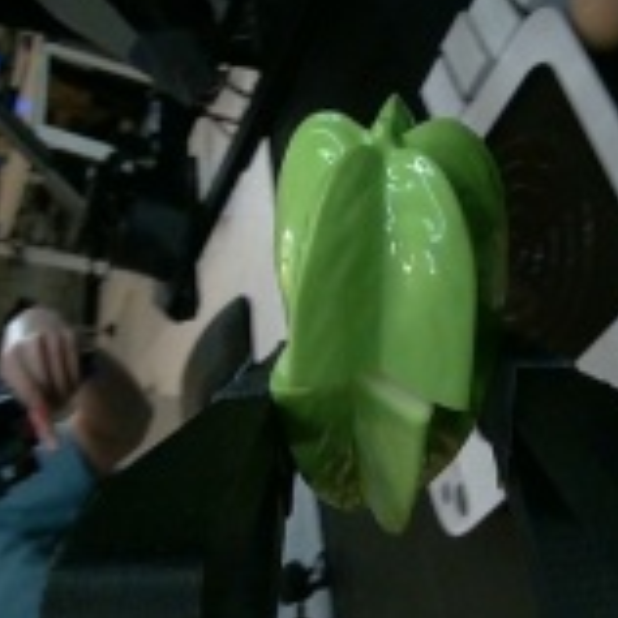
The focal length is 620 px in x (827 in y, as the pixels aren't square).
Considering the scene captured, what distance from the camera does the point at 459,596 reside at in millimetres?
342

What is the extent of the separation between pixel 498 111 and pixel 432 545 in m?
0.192

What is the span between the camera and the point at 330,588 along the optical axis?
0.452m

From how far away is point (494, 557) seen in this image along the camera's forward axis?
0.324 m

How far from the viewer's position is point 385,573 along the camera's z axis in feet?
1.314

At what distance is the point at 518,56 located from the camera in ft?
1.003

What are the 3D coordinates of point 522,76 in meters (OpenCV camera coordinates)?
(0.109, -0.089, 0.304)

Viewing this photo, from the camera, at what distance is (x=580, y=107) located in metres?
0.273

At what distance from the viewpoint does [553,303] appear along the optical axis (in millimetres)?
277

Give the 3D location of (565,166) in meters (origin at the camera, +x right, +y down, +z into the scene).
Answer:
(0.120, -0.050, 0.278)

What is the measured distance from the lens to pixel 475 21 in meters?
0.334

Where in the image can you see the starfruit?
(385, 291)
